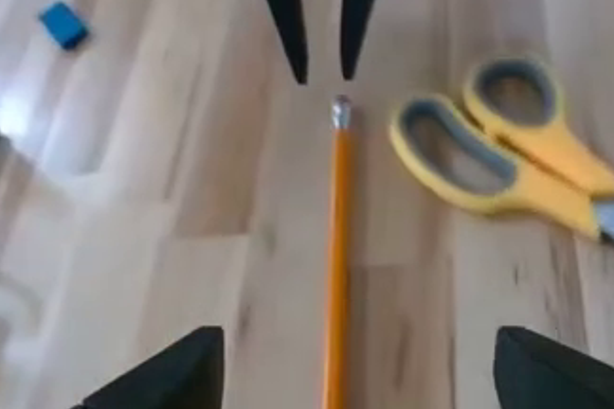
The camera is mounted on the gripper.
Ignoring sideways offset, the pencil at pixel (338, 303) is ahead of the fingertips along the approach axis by 12.2 cm.
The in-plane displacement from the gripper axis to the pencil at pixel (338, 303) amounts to 0.2 cm left and 4.6 cm down.
